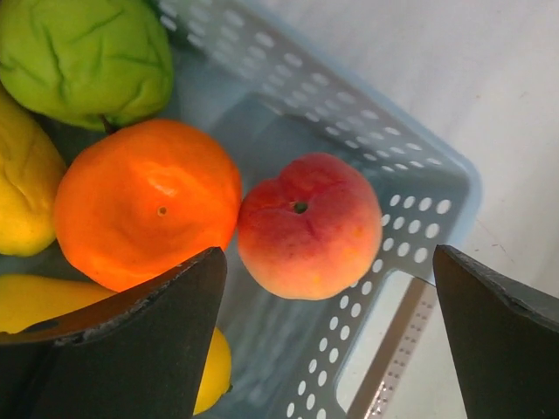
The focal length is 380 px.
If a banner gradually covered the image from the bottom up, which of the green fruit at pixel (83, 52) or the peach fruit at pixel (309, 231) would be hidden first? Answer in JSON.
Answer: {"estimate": "the peach fruit"}
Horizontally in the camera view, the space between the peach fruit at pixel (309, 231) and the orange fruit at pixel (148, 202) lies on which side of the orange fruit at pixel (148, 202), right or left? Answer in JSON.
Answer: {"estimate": "right"}
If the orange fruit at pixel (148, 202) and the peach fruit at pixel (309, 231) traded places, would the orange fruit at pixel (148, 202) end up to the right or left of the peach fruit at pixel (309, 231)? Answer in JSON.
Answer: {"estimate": "right"}
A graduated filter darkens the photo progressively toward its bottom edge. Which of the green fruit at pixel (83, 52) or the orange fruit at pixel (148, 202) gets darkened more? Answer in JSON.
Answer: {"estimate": "the orange fruit"}
